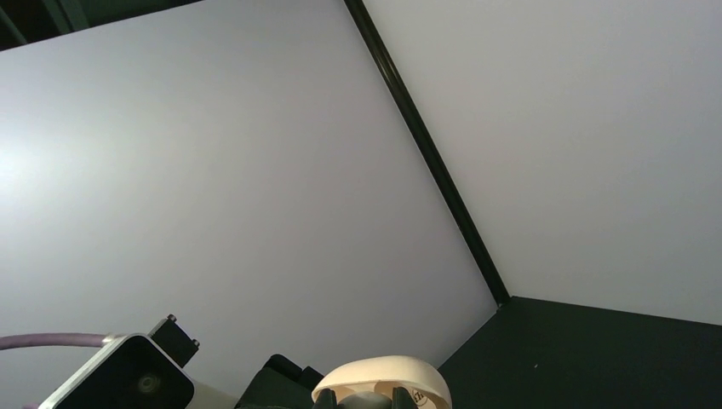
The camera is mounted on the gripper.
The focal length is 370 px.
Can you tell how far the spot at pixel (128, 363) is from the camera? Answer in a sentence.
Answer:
It's about 6.0 inches away.
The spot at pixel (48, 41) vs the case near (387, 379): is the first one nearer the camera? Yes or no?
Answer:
no
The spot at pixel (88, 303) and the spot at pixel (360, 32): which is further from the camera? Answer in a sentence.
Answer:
The spot at pixel (360, 32) is the farther one.
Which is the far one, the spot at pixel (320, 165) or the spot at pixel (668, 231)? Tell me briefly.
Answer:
The spot at pixel (320, 165), by depth.
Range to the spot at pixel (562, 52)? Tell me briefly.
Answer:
23.0 inches.
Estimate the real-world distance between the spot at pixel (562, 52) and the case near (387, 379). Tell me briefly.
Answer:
Somewhere around 25.3 inches.
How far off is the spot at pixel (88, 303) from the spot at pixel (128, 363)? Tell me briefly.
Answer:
Looks like 23.2 inches.
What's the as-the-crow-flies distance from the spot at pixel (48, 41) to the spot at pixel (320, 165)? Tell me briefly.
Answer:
Straight line: 20.7 inches.
